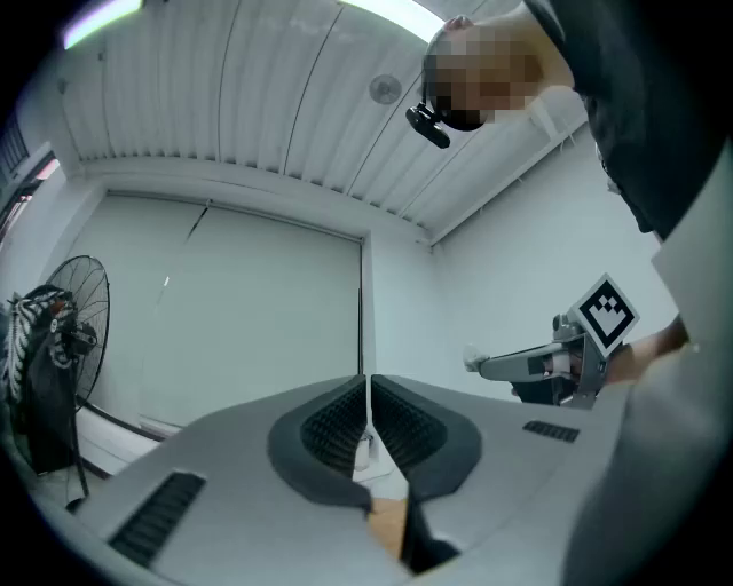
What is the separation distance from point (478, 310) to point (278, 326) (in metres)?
1.884

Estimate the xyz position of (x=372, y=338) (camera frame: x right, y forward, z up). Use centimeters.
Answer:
(5.7, 140.6, -39.5)

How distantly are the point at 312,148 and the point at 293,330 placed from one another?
1.622 m

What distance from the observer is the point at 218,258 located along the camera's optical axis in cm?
118.6

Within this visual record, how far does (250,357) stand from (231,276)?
0.670 meters

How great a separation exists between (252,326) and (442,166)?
225.6 centimetres

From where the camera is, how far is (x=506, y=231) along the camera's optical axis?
1427 millimetres

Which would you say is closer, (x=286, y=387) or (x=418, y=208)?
(x=286, y=387)

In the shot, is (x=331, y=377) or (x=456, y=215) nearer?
(x=331, y=377)

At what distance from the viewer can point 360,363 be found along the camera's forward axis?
56.90 inches

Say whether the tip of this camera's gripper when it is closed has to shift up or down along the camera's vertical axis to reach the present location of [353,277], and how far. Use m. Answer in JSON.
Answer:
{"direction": "up", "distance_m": 0.192}

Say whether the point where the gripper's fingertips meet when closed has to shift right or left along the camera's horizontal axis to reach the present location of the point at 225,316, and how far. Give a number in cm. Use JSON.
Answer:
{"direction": "left", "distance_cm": 106.5}

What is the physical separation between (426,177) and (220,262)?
212.3cm

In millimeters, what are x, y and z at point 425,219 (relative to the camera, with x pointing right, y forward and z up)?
(776, 2093, 939)

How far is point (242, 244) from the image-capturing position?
133.1 centimetres

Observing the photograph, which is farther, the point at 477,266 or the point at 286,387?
the point at 477,266

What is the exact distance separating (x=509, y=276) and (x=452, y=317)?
75.4 centimetres

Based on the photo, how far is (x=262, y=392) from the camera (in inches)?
40.30

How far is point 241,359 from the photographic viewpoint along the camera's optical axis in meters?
1.033

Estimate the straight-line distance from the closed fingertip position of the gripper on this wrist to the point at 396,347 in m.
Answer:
1.411

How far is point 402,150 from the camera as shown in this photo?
4.350 ft

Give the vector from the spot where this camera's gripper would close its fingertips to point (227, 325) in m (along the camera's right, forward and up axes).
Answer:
(-1.035, 0.957, -0.205)

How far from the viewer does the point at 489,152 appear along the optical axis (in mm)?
1216

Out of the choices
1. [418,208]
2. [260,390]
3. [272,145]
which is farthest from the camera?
[418,208]

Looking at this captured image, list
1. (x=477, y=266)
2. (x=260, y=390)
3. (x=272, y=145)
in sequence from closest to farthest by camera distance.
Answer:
1. (x=260, y=390)
2. (x=272, y=145)
3. (x=477, y=266)

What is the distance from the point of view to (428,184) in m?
1.644

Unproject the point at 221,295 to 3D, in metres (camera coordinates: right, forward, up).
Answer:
(-1.121, 1.113, -0.038)
